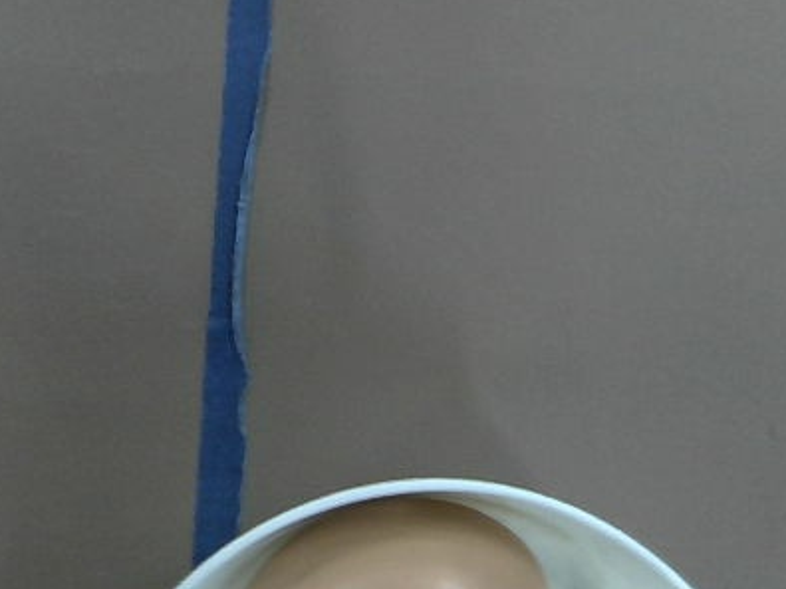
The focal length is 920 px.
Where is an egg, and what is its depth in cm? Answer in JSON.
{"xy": [388, 576], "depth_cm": 16.0}
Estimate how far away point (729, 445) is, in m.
0.206
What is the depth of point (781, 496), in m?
0.205
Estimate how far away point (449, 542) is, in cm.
16.5
